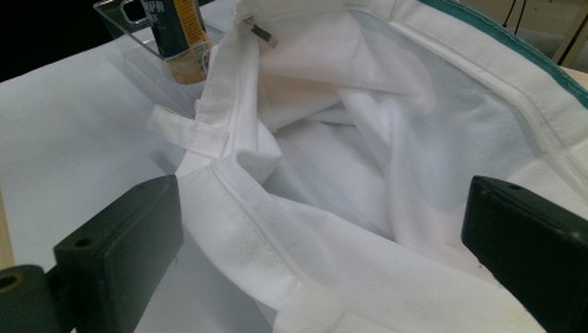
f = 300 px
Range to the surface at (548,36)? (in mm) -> 1177 mm
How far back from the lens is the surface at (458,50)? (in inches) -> 7.5 in
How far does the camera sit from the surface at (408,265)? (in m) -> 0.160 m
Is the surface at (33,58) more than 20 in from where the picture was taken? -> yes
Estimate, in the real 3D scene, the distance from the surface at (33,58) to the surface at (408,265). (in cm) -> 85.6 cm
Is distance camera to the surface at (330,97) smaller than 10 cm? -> no
